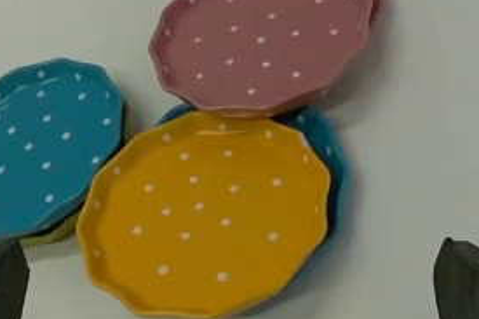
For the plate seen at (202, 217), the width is 19.2 centimetres.
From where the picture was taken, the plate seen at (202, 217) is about 52.9 centimetres away.
